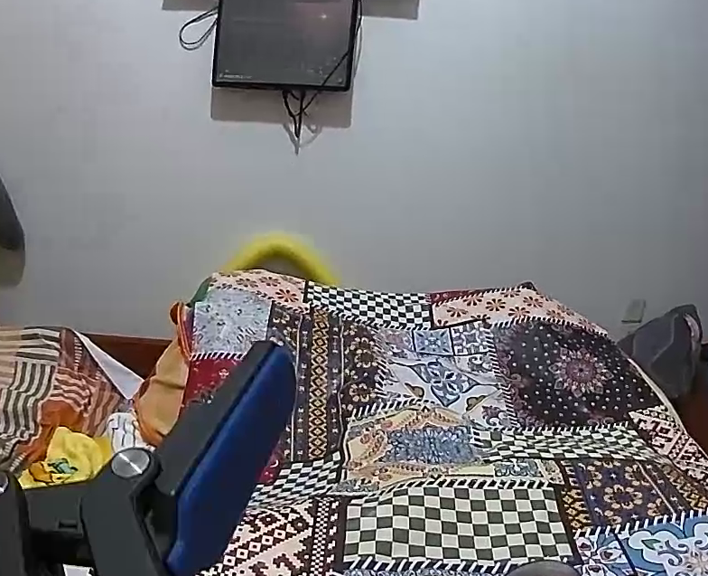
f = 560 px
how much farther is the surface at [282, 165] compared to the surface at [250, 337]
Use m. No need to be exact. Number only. 0.7
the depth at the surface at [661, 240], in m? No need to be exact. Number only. 1.7
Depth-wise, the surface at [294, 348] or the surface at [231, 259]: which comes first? surface at [294, 348]
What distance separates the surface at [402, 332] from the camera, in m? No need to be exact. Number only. 1.0
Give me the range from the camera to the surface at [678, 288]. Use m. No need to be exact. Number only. 1.8
